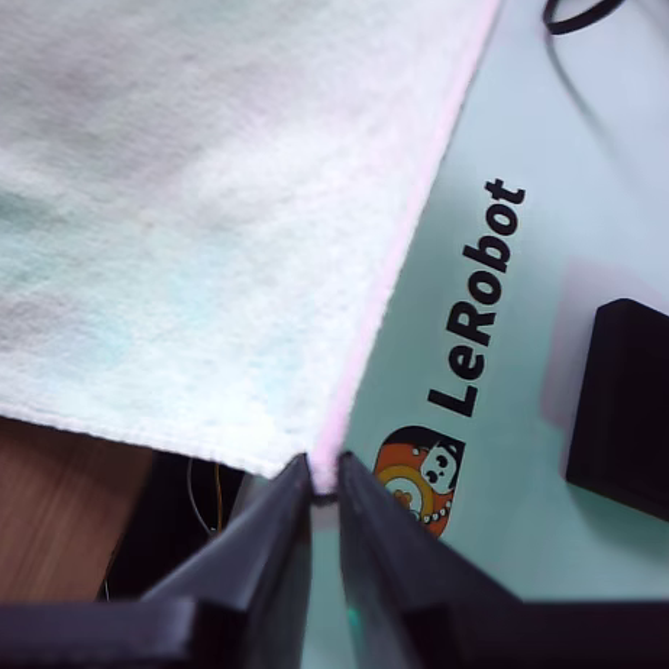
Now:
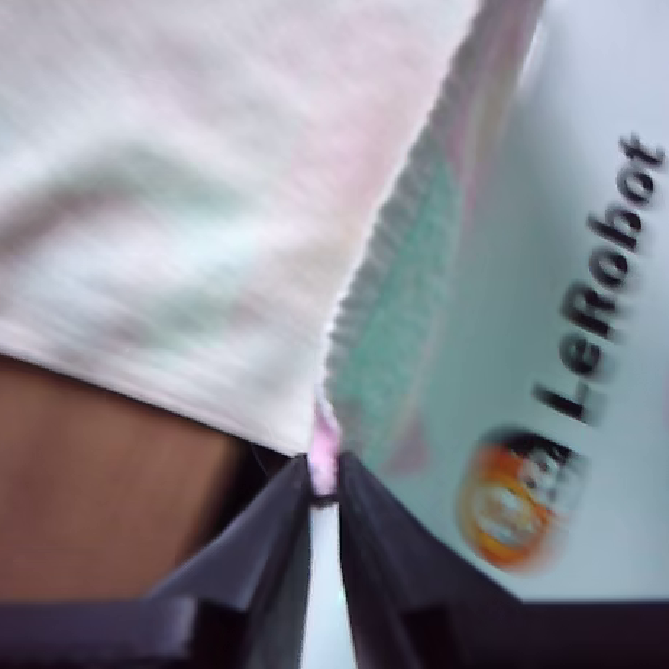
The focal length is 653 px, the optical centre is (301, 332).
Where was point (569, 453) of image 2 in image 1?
[465, 448]
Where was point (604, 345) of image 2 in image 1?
[487, 353]
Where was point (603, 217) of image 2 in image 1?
[477, 248]
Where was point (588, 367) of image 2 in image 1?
[475, 373]
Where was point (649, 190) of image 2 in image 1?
[513, 222]
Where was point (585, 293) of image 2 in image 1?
[468, 311]
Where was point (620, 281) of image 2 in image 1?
[495, 298]
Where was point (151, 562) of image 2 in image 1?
[95, 572]
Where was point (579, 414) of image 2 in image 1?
[471, 414]
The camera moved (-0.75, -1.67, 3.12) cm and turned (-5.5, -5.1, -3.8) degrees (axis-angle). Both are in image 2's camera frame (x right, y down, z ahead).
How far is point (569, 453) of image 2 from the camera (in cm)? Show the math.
Match in image 1: (465, 448)
Lens distortion: small
With the camera's turn undone = (465, 448) rotated by (5.5, 5.1, 3.8) degrees = (520, 399)
Parallax in y = 399 - 453 = -54 px
Pixels from centre = 399 - 332 = 67 px
Depth = (focal length × move down - pixels from centre × move ahead) / parallax = (653 × (-1.67) - 67 × 3.12) / (-54) = (-1090.51 - 209.04) / (-54) = -1299.55 / (-54) = 24.1 cm
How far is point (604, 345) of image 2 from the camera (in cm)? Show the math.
Match in image 1: (487, 353)
Lens distortion: small
With the camera's turn undone = (487, 353) rotated by (5.5, 5.1, 3.8) degrees = (552, 305)
Parallax in x = 552 - 604 = -52 px
Pixels from centre = 552 - 301 = 251 px
Depth = (focal length × move right - pixels from centre × move ahead) / parallax = (653 × (-0.75) - 251 × 3.12) / (-52) = (-489.75 - 783.12) / (-52) = -1272.87 / (-52) = 24.5 cm
